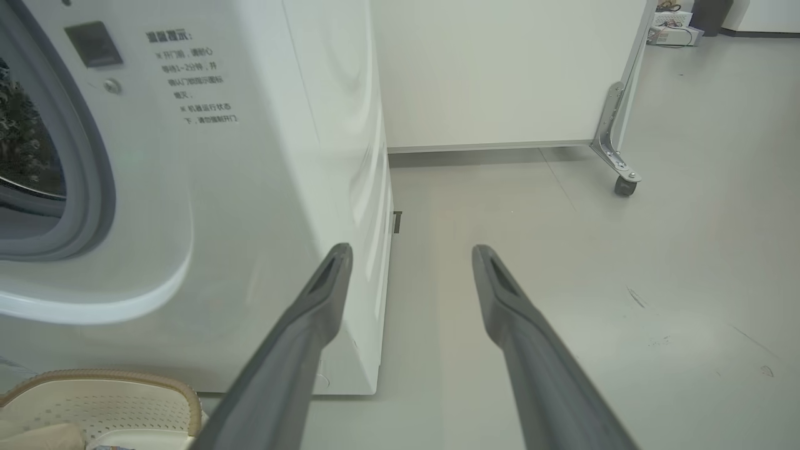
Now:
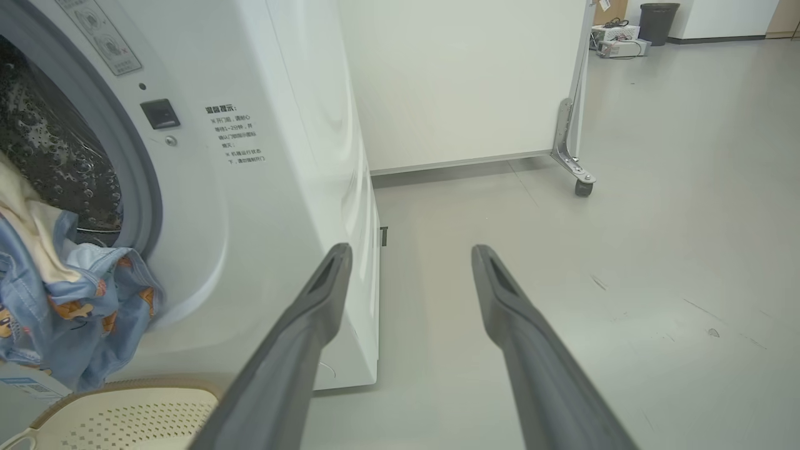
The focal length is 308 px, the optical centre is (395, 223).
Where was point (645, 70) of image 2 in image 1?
[695, 61]
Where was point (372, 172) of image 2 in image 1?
[390, 149]
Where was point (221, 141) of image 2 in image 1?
[173, 88]
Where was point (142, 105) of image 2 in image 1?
[68, 30]
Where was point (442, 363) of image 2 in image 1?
[451, 375]
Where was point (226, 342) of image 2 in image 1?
[202, 340]
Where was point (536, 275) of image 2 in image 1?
[565, 283]
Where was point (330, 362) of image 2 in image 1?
[325, 368]
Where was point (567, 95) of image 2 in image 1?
[618, 79]
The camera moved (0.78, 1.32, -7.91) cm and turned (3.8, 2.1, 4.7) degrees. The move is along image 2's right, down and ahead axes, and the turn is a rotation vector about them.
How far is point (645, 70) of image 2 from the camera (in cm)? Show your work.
Match in image 1: (695, 61)
Lens distortion: too large to triangulate
Estimated depth ≈ 181.3 cm
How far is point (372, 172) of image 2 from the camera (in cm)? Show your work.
Match in image 1: (390, 149)
Lens distortion: small
With the camera's turn undone = (390, 149) rotated by (-3.8, -2.1, -4.7) degrees = (374, 171)
Disparity in x = 374 − 372 = 2 px, too small to triangulate
Estimated depth ≈ 94.8 cm
